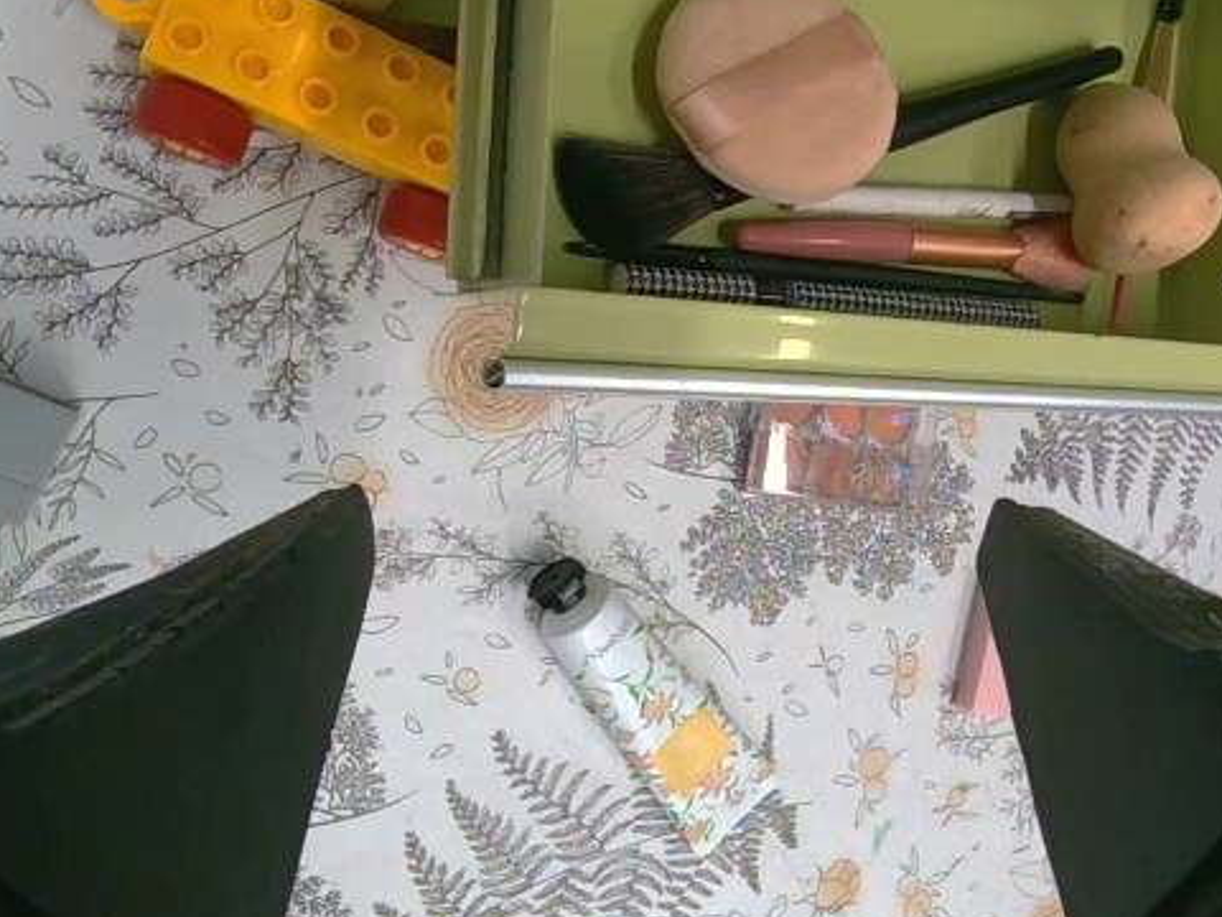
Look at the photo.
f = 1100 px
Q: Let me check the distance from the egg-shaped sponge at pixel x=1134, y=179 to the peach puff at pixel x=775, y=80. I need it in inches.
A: Approximately 4.1 in.
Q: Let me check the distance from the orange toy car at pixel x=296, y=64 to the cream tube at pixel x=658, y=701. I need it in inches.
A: Approximately 8.1 in.
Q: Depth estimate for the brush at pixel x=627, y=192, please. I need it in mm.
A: I'd estimate 245 mm.
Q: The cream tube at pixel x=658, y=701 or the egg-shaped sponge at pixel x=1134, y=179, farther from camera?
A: It's the cream tube.
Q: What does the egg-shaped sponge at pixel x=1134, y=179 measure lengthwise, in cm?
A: About 5.3 cm.
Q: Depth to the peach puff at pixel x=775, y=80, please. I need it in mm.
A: 250 mm.
